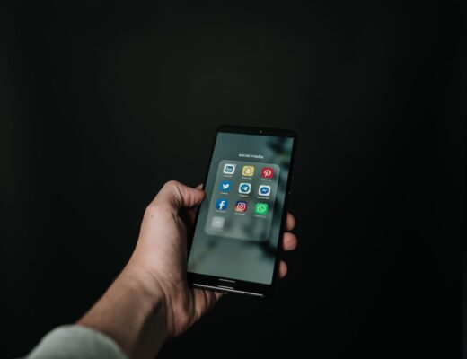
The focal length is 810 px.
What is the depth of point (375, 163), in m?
0.930
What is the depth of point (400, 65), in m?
0.907
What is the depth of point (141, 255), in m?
0.710
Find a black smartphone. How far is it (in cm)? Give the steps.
Position in the image: (242, 210)
Edge pixels: (225, 291), (259, 129)
Size in pixels = sqrt((259 - 225)^2 + (291 - 129)^2) = 166 px
Real size: about 15.2 cm
Depth = focal length * real size / size in pixels = 810 * 15.2 / 166 = 74.2 cm
